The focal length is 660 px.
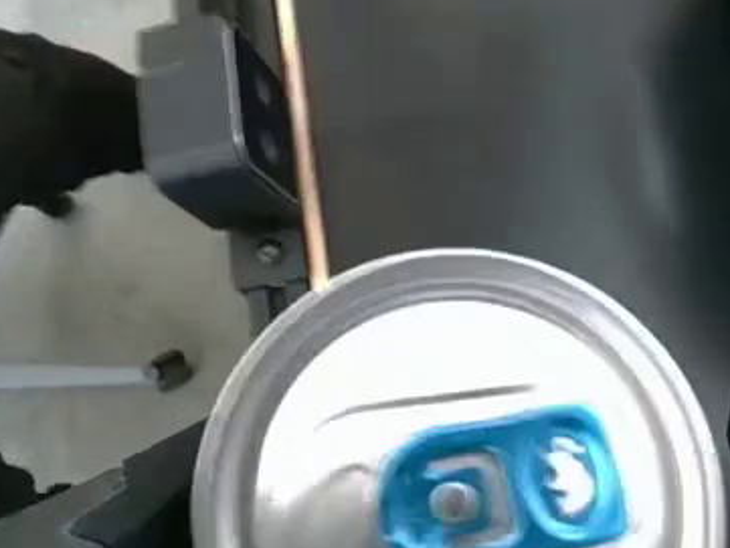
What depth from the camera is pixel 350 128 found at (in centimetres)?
22.7

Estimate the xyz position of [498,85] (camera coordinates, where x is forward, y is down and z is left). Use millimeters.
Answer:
(219, -63, -45)

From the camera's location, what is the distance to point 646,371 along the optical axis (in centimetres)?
6.9

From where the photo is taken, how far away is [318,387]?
0.073 meters

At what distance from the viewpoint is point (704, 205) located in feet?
0.644

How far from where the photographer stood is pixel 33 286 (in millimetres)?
1241

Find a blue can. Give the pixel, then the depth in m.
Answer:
[460, 478], 0.068 m

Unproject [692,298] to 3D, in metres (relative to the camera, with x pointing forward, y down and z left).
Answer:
(0.191, 0.007, -0.101)

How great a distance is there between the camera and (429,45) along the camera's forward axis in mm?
228

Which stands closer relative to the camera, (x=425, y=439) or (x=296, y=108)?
(x=425, y=439)

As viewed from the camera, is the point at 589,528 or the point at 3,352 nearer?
the point at 589,528

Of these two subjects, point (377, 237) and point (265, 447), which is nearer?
point (265, 447)

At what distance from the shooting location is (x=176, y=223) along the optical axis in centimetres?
120.8

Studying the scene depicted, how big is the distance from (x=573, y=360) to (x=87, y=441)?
1212 millimetres

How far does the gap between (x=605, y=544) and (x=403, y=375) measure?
0.028 m

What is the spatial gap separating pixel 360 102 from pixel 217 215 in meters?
0.065

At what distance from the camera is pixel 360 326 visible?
0.243ft

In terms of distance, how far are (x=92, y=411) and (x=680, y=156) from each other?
114.1 cm
